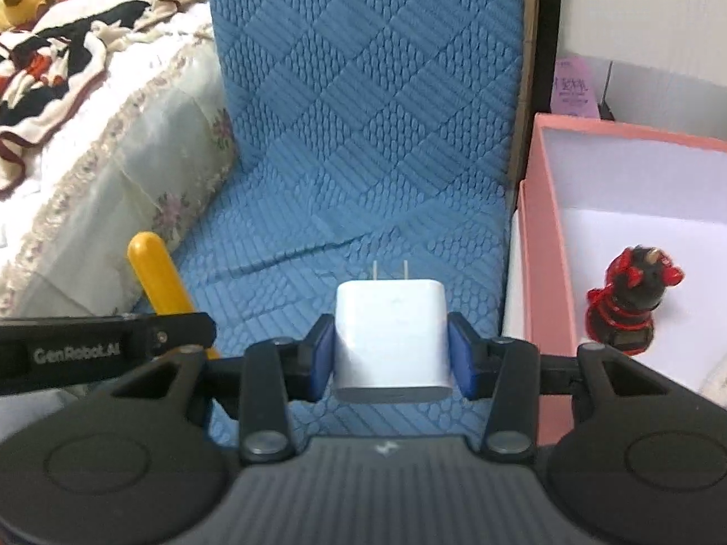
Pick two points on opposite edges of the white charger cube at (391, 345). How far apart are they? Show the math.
True size ≈ 3.8 cm
Edge pixels: (391, 280), (392, 403)
Size in pixels = √((392 − 391)² + (403 − 280)²) = 123 px
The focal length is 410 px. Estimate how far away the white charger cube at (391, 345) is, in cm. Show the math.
Distance from the camera = focal length × true size / size in pixels = 410 × 3.8 / 123 = 12.7 cm
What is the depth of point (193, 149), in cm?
46.5
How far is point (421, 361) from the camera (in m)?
0.11
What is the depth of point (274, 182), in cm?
51.3
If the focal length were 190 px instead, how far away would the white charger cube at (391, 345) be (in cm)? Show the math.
Distance from the camera = focal length × true size / size in pixels = 190 × 3.8 / 123 = 5.9 cm
